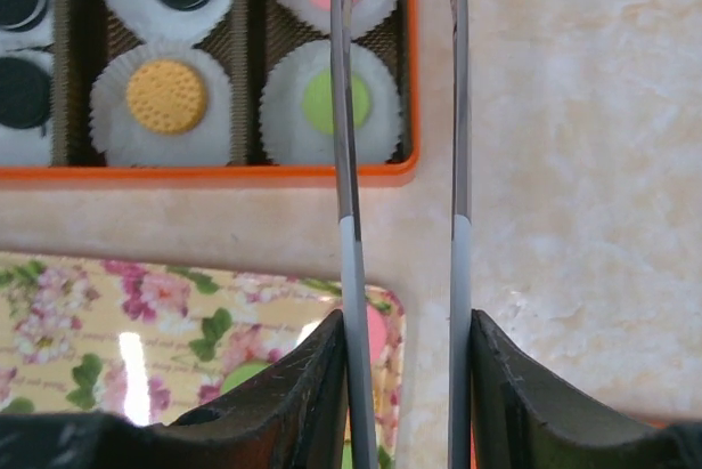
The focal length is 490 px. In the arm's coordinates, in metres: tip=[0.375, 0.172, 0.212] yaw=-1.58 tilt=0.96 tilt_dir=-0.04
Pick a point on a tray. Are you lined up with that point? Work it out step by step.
Tray: pixel (78, 334)
Going straight down, the gripper lands at: (402, 307)
Offset right in the image ≈ -0.215 m
Offset up in the image ≈ -0.020 m
Image right, in the arm's axes = (cos(yaw), sin(yaw)) = (cos(-1.58), sin(-1.58)) = (-0.009, -1.000)
Image up, in the arm's axes = (-sin(yaw), cos(yaw)) = (1.000, -0.009)
Move = offset right × image right + offset up × image up = -0.215 × (-0.009, -1.000) + (-0.020) × (1.000, -0.009) = (-0.018, 0.215) m
New position = tip + move = (0.375, 0.172) + (-0.018, 0.215) = (0.357, 0.387) m
Length of the move = √((-0.018)² + 0.215²) = 0.216 m
Lined up (within 0.02 m)? 0.216 ≥ 0.02, so no
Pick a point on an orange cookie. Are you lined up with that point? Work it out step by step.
Orange cookie: pixel (164, 88)
Going straight down, the gripper lands at: (402, 307)
Offset right in the image ≈ -0.157 m
Offset up in the image ≈ 0.141 m
Image right, in the arm's axes = (cos(yaw), sin(yaw)) = (cos(-1.58), sin(-1.58)) = (-0.009, -1.000)
Image up, in the arm's axes = (-sin(yaw), cos(yaw)) = (1.000, -0.009)
Move = offset right × image right + offset up × image up = -0.157 × (-0.009, -1.000) + 0.141 × (1.000, -0.009) = (0.142, 0.156) m
New position = tip + move = (0.375, 0.172) + (0.142, 0.156) = (0.517, 0.328) m
Length of the move = √(0.142² + 0.156²) = 0.211 m
Lined up (within 0.02 m)? 0.211 ≥ 0.02, so no
